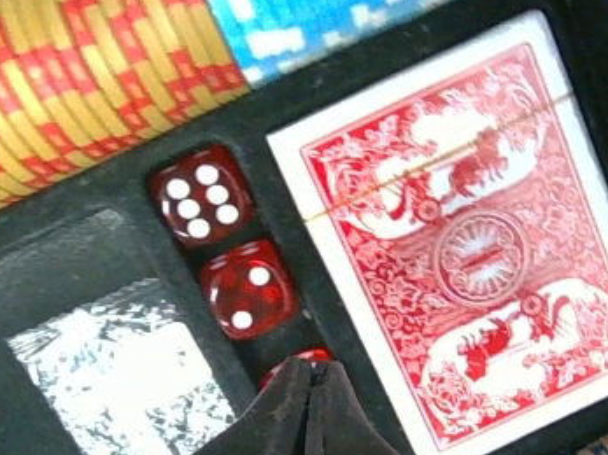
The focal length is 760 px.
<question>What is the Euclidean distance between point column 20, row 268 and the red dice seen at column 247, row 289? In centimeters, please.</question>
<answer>Looks like 5.6 centimeters.</answer>
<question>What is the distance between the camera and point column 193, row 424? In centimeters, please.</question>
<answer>Estimated at 18.9 centimeters.</answer>
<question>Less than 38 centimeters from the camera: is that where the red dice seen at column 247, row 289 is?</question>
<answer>Yep</answer>
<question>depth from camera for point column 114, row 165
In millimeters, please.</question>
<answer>162 millimeters.</answer>
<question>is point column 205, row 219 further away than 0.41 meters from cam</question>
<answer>Nope</answer>
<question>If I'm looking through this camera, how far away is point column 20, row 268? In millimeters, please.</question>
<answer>I'd estimate 182 millimeters.</answer>
